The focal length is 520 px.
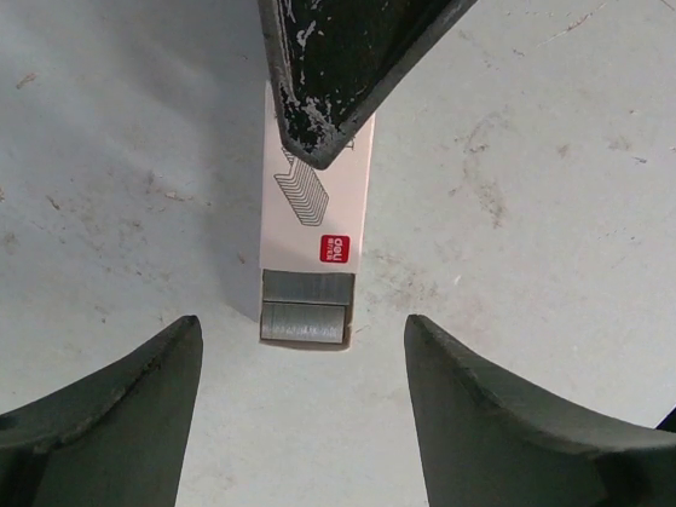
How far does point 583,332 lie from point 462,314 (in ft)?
0.140

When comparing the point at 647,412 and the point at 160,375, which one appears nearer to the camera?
the point at 160,375

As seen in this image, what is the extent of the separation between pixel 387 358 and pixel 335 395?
23mm

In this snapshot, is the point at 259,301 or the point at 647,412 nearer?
the point at 259,301

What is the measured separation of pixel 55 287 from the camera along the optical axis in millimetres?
169

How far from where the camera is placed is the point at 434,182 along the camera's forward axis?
0.165 metres

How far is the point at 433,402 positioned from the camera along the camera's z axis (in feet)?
0.383

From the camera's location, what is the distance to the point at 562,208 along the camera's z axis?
0.169 meters

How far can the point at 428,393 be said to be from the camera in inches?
4.72

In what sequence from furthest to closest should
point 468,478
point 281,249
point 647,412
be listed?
point 647,412
point 281,249
point 468,478

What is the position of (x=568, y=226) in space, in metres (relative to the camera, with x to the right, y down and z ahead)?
(0.074, -0.008, 0.171)

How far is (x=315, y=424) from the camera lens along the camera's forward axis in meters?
0.187

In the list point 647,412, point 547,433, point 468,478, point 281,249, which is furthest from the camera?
point 647,412

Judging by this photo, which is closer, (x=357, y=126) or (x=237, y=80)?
(x=357, y=126)

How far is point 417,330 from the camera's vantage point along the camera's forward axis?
0.132 meters

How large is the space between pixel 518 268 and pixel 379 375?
59 mm

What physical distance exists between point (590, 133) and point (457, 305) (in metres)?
0.067

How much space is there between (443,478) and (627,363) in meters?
0.110

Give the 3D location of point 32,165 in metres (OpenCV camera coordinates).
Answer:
(-0.097, -0.028, 0.159)

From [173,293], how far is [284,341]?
4.2 cm

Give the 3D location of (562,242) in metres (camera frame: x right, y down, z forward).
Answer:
(0.073, -0.003, 0.173)

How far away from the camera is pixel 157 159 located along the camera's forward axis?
16.0cm

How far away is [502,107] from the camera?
0.160 m
